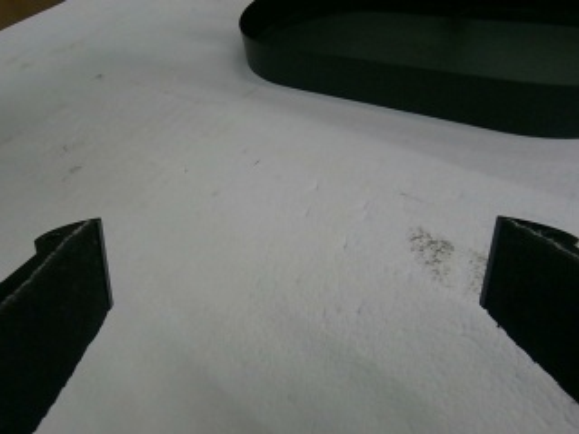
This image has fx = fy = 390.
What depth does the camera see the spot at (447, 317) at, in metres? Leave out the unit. 0.153
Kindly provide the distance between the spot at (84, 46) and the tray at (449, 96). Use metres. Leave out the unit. 0.388
